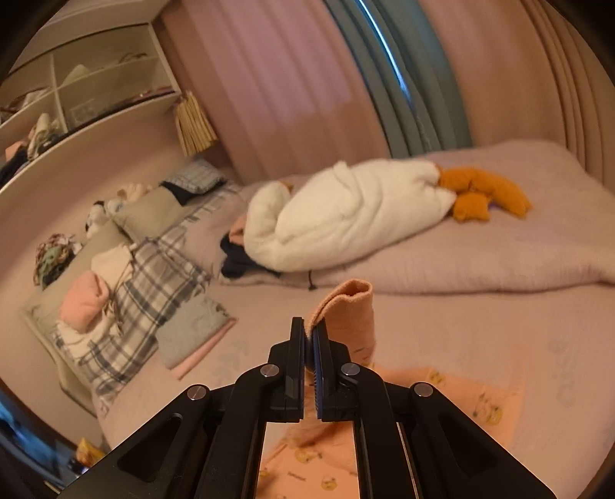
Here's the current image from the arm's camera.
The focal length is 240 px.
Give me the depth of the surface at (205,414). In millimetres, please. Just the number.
55
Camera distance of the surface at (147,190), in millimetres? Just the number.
1015
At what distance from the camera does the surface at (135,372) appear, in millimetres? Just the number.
557
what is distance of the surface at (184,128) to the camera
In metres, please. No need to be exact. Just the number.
1.15
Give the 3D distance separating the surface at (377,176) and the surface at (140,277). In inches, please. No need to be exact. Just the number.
32
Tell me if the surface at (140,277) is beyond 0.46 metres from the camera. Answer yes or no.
yes
